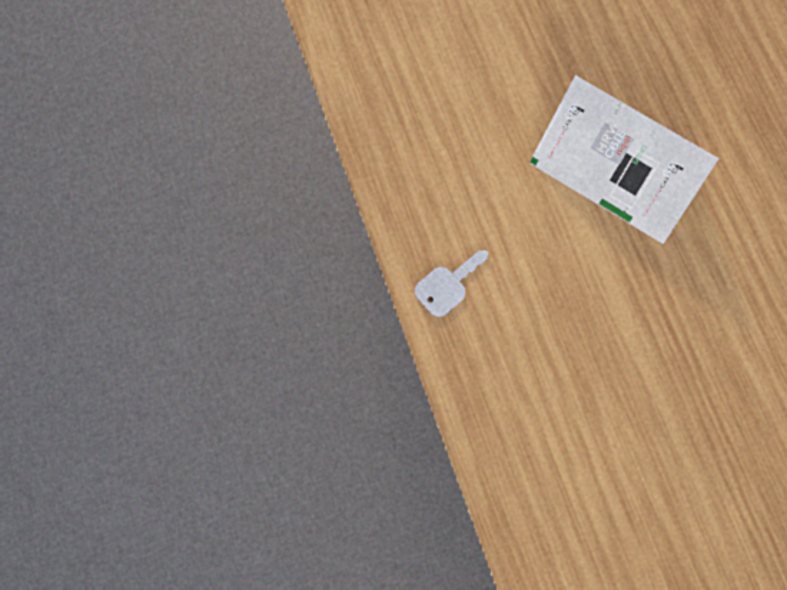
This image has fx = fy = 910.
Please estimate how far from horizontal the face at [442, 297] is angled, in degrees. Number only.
0
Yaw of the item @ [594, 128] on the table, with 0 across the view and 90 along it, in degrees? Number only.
34
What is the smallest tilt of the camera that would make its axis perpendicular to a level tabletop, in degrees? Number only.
15
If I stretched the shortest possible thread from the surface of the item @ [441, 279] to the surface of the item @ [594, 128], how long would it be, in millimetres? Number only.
63
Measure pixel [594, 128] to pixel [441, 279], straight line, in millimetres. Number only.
129
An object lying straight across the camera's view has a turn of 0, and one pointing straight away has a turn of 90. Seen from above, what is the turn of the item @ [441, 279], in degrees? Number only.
40
